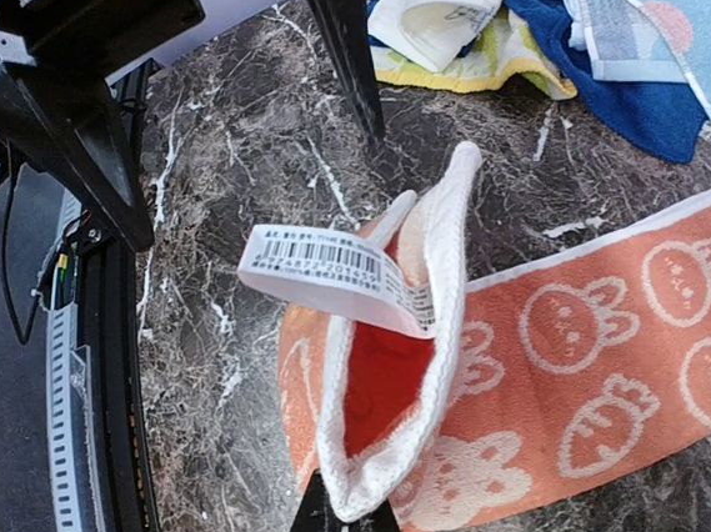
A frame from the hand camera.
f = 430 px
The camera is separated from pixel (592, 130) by 254 mm.
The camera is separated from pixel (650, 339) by 187 mm.
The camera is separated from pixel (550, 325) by 211 mm.
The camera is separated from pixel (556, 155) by 256 mm.
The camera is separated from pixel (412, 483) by 196 mm.
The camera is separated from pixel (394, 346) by 100 mm.
